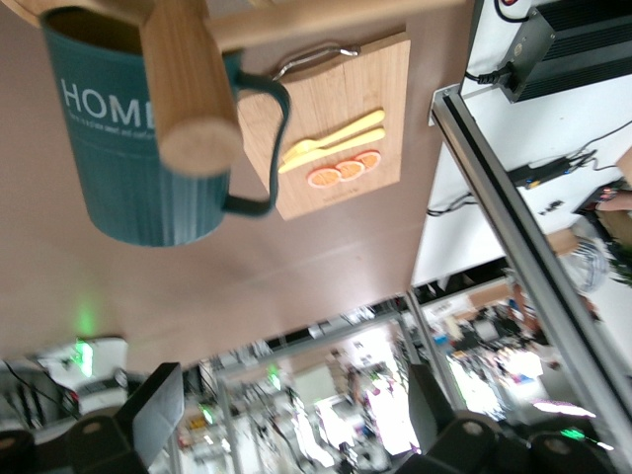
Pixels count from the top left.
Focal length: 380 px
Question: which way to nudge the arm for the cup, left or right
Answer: left

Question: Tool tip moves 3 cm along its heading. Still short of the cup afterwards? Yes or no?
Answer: No

